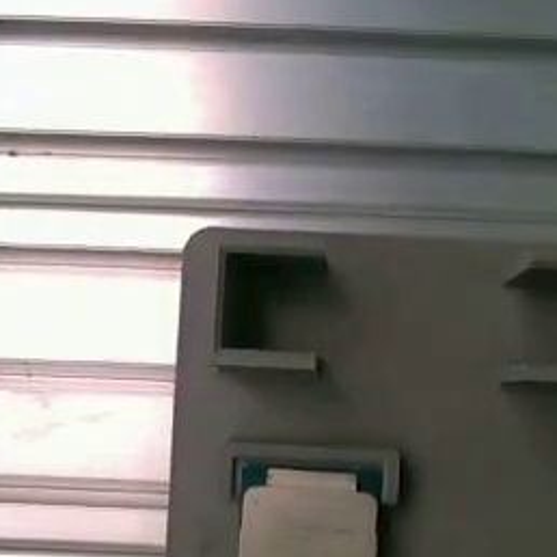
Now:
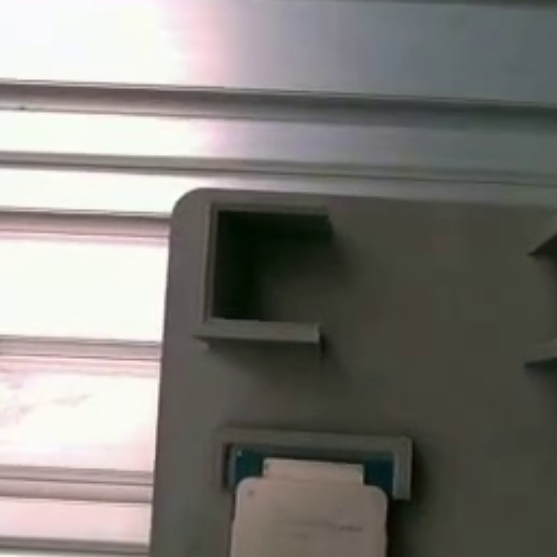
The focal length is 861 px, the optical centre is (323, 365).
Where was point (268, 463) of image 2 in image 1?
[271, 473]
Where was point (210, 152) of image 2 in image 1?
[216, 193]
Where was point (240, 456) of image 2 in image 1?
[246, 467]
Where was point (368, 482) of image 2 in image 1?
[360, 489]
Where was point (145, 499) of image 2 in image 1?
[161, 505]
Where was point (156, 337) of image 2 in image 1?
[170, 361]
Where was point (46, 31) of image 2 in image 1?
[69, 85]
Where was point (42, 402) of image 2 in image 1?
[68, 419]
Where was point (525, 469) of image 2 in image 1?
[501, 477]
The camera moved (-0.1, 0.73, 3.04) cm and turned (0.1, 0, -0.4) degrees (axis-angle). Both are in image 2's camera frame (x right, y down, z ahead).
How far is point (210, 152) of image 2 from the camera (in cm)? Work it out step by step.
Match in image 1: (216, 193)
Lens distortion: small
With the camera's turn undone = (216, 193) rotated by (-0.1, 0, 0.4) degrees = (217, 194)
Parallax in y = 194 - 152 = 42 px
Pixels from centre = 194 - 365 = -171 px
Depth = (focal length * move down - pixels from centre * move ahead) / parallax = (861 * 0.73 - (-171) * 3.04) / 42 = (628.53 - (-519.84)) / 42 = 1148.37 / 42 = 27.3 cm
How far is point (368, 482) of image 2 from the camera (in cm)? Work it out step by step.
Match in image 1: (360, 489)
Lens distortion: small
With the camera's turn undone = (360, 489) rotated by (-0.1, 0, 0.4) degrees = (359, 491)
Parallax in x = 359 - 368 = -9 px, too small to triangulate
Depth: about 24.3 cm
